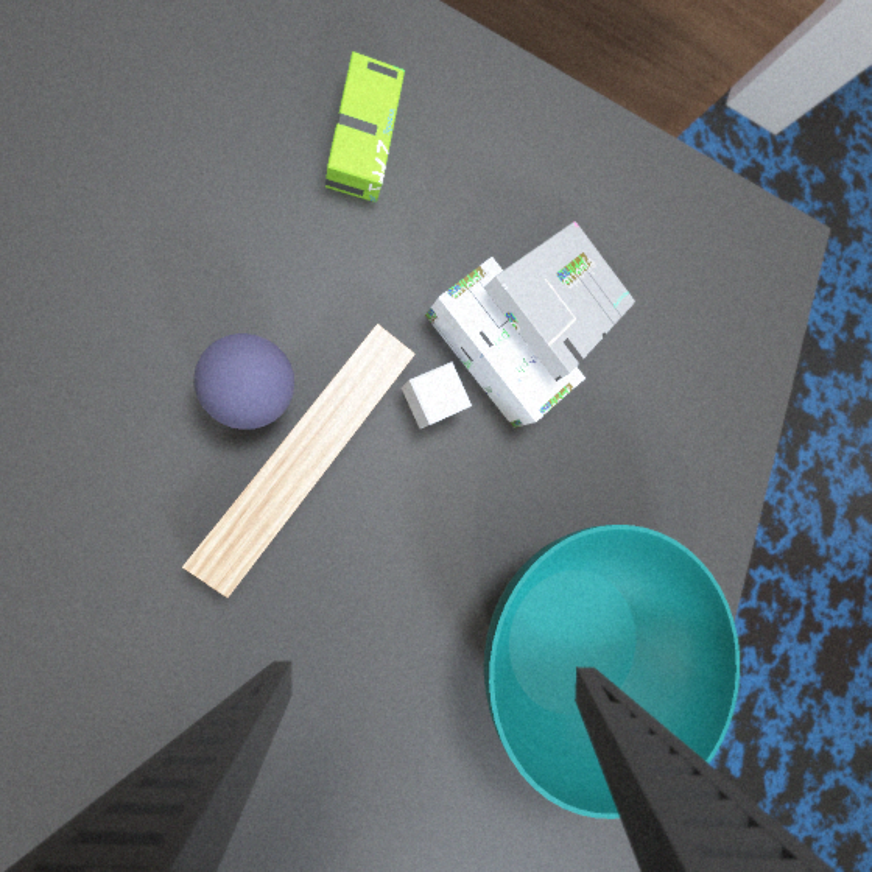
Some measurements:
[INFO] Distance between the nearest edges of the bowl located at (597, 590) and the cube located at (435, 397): 7.6 centimetres
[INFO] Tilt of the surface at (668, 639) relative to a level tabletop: 50 deg
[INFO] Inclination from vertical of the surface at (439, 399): 90 deg
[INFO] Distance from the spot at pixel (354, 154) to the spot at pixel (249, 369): 12.5 centimetres
